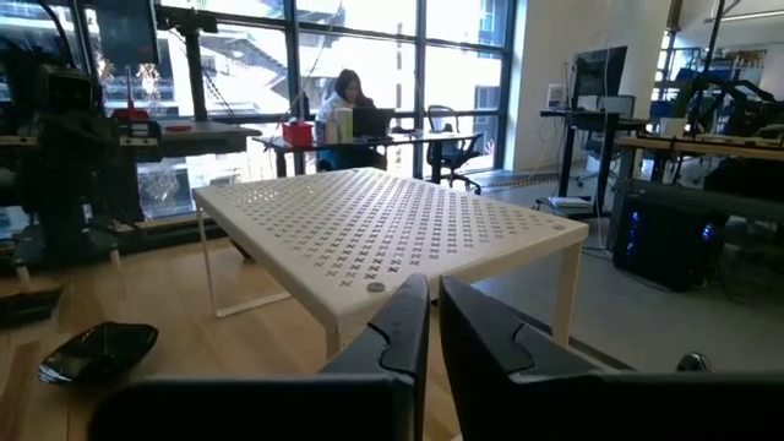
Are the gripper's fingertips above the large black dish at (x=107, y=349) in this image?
Yes.

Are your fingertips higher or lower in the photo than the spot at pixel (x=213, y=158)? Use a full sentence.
The fingertips are lower in the photo.

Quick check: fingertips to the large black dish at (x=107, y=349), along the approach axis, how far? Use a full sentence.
In the gripper's forward direction, the gap from the tips to the large black dish at (x=107, y=349) measures 0.196 meters.

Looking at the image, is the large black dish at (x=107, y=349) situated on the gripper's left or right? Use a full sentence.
Relative to the end effector, the large black dish at (x=107, y=349) falls on the left.

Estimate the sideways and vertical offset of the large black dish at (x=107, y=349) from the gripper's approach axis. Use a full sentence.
The in-plane displacement from the gripper axis to the large black dish at (x=107, y=349) amounts to 0.277 meters to the left and 0.180 meters down.

